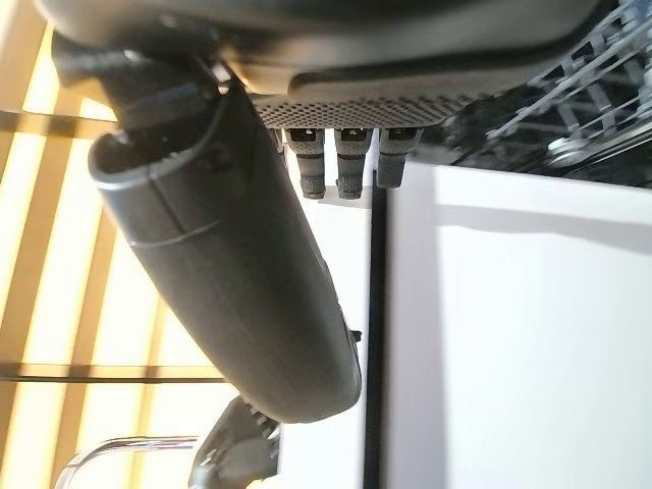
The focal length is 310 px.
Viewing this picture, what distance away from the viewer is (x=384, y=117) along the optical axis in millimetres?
70

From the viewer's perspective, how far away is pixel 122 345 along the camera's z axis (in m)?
0.843

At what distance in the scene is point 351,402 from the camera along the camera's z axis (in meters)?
0.098

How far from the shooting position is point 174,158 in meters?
0.046

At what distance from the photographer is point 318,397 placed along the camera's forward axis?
0.086 meters

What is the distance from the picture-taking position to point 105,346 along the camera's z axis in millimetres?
848

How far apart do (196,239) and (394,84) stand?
0.042 m

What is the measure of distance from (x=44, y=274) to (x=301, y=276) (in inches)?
44.82

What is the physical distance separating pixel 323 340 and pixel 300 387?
15 mm

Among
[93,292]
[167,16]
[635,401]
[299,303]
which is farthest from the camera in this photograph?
[93,292]

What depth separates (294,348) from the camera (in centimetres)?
7.2

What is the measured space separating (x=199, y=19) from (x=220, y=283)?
0.130 ft

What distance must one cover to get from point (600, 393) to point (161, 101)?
0.323 m

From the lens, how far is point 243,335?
0.065 m

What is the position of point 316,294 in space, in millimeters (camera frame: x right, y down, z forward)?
(-2, 9, 71)

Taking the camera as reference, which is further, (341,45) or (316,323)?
(316,323)

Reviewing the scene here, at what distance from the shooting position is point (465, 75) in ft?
0.157

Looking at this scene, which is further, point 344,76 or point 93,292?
point 93,292

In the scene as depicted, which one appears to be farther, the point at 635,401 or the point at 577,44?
the point at 635,401

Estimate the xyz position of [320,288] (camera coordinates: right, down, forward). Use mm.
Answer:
(-1, 8, 72)

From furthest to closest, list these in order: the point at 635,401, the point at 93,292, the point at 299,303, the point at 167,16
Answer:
the point at 93,292 → the point at 635,401 → the point at 299,303 → the point at 167,16

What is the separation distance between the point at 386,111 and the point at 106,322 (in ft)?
3.368

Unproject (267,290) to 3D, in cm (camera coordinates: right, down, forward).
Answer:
(-1.1, 0.7, 6.1)
